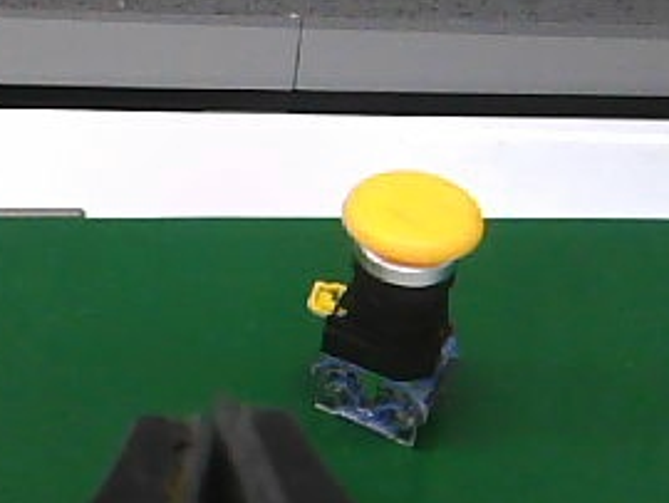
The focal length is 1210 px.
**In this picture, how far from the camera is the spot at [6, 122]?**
Around 59.5cm

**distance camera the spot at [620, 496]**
Around 35.8cm

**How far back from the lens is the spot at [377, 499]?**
Around 34.6cm

